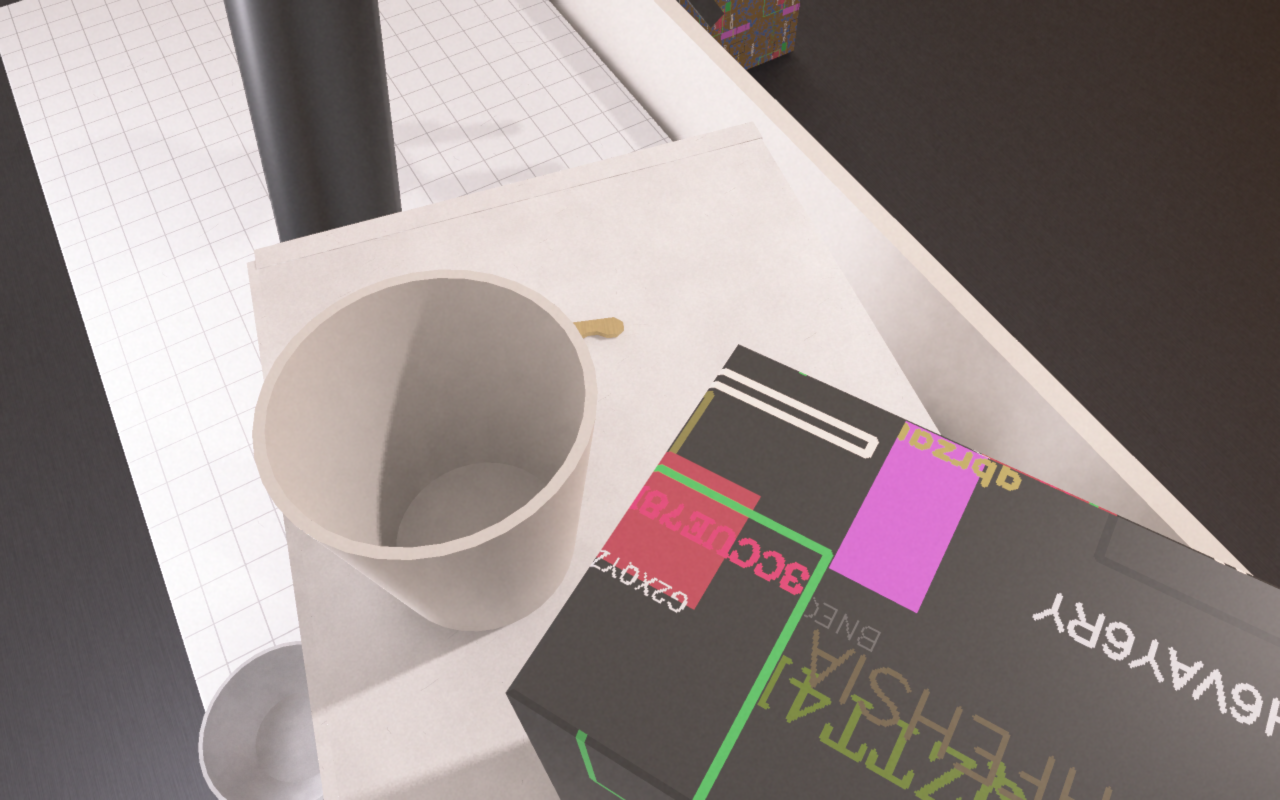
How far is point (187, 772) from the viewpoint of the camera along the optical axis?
1.39 meters

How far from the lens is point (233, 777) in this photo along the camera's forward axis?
0.71m

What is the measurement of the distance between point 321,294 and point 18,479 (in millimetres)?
1641

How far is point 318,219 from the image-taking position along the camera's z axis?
1.746 feet

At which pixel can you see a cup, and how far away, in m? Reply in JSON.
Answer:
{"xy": [436, 441], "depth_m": 0.298}

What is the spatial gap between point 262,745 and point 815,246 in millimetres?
611

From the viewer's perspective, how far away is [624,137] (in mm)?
1104

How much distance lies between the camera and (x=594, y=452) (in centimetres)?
31.7

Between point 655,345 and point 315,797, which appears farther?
point 315,797

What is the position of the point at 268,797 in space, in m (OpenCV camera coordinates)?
(-0.277, 0.296, 0.702)

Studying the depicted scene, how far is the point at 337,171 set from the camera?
51.3 cm

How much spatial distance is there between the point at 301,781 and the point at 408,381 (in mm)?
564

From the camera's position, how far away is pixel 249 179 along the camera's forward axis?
1.08 meters

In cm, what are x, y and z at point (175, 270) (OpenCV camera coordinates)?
(-49.7, -13.9, 101.0)

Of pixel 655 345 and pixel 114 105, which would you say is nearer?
pixel 655 345

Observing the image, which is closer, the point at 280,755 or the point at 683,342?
the point at 683,342

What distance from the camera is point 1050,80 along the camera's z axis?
2165 millimetres

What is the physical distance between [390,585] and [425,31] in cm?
113.8
